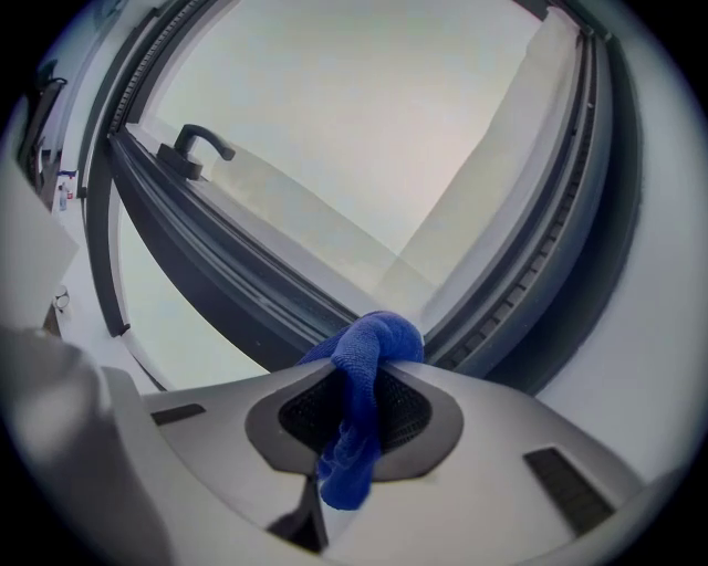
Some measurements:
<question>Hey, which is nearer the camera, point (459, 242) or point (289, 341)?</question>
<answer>point (289, 341)</answer>
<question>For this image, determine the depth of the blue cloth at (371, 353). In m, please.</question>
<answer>0.09 m or so.</answer>
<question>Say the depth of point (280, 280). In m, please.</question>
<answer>It's about 0.13 m away.</answer>
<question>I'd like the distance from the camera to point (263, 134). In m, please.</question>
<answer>0.14 m or so.</answer>
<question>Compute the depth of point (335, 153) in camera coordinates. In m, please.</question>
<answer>It's about 0.14 m away.</answer>
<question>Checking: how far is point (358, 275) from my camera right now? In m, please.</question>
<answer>Depth: 0.17 m.</answer>
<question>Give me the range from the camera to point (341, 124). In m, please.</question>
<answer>Roughly 0.13 m from the viewpoint.</answer>
